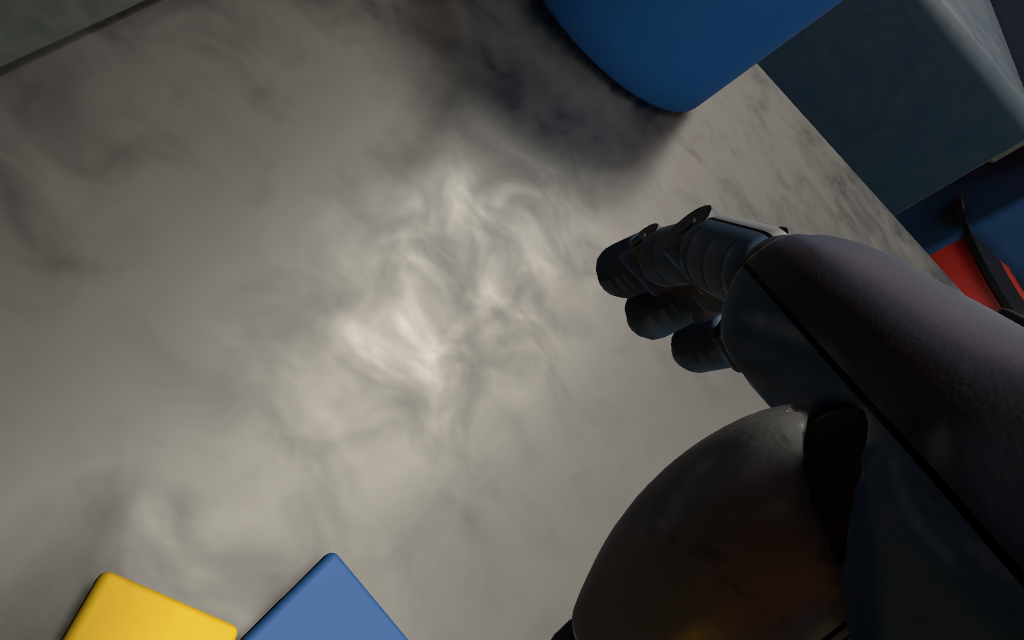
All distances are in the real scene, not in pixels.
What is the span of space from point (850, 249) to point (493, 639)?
353 mm

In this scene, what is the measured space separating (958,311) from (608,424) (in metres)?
0.466

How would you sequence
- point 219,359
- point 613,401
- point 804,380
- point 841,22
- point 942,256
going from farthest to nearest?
point 942,256, point 841,22, point 613,401, point 219,359, point 804,380

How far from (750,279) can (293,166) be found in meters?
0.407

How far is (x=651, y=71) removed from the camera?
76.6 cm

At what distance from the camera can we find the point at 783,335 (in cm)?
9.6

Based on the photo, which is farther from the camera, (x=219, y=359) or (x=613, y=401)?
(x=613, y=401)

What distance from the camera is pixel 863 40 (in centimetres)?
128.2

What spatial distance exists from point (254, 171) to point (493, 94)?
25.7 centimetres

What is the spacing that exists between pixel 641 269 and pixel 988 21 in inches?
65.39

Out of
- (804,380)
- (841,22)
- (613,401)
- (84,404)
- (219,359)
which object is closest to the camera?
(804,380)

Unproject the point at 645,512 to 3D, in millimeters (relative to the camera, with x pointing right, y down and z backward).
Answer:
(15, 21, -85)

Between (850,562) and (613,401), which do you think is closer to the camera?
(850,562)

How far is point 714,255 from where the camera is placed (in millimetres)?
134

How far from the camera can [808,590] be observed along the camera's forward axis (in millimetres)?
73

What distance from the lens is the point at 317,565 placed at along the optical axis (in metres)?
0.357

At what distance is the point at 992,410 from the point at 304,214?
43.2 cm

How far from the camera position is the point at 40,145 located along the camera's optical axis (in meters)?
0.376

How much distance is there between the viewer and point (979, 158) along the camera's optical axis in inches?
52.62

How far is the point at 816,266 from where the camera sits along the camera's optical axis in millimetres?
101

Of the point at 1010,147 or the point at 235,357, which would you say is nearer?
the point at 235,357

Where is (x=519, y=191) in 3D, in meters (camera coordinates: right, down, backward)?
(0.006, -0.100, -0.605)

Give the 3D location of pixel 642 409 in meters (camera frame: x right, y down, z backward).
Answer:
(0.096, 0.066, -0.574)
